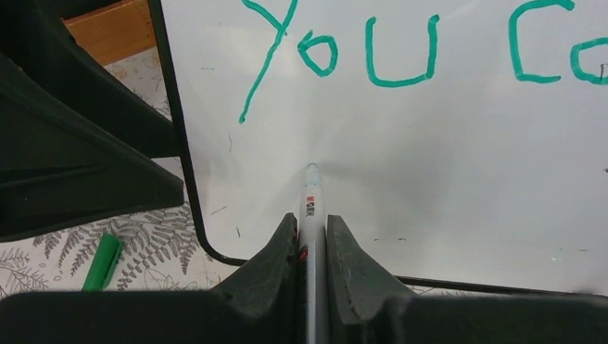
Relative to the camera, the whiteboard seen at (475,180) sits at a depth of 0.192 m.
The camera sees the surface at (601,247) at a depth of 0.196 m.
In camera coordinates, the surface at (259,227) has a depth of 0.233 m.
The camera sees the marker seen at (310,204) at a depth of 0.162 m.
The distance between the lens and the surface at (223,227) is 0.238 m.
